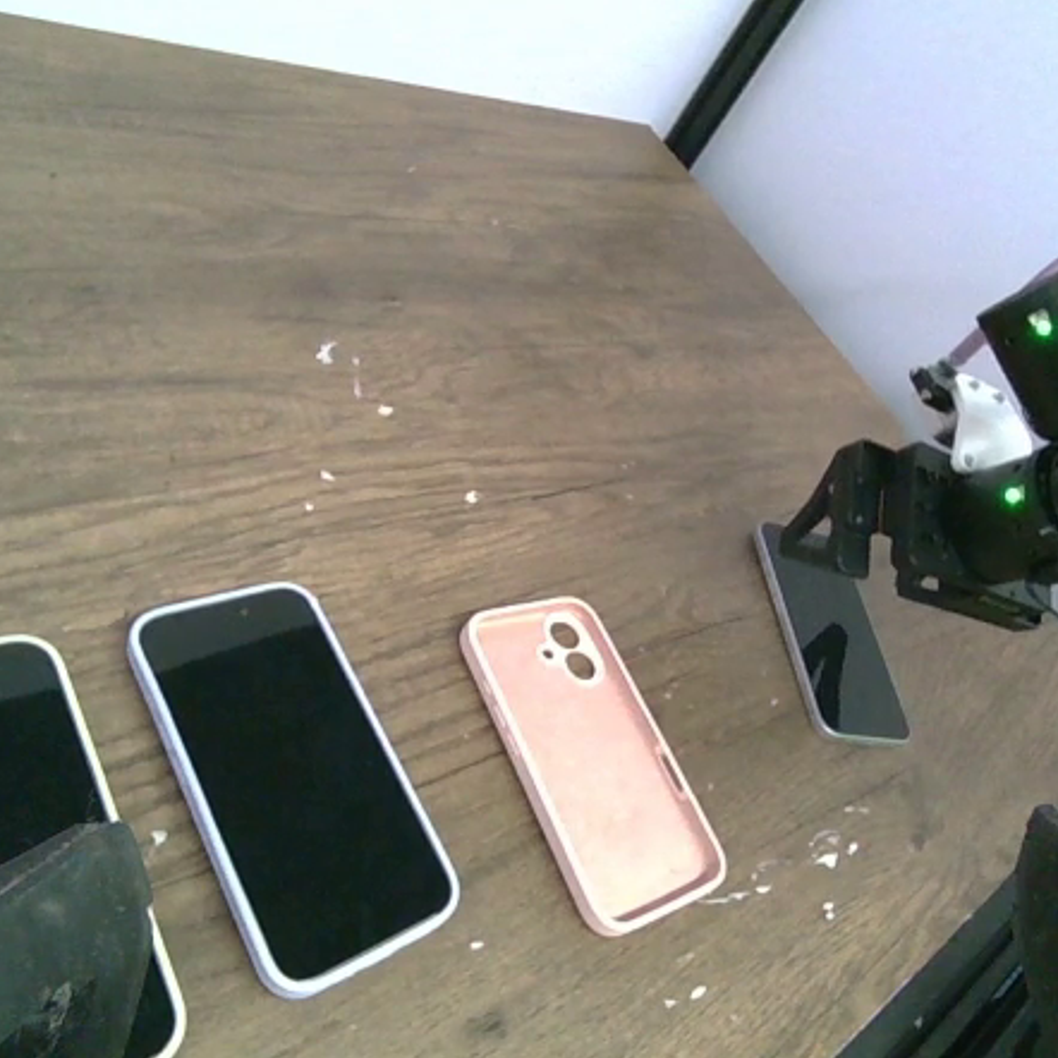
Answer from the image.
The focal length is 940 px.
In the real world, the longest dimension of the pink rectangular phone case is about 15 cm.
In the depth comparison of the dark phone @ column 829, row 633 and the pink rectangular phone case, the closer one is the pink rectangular phone case.
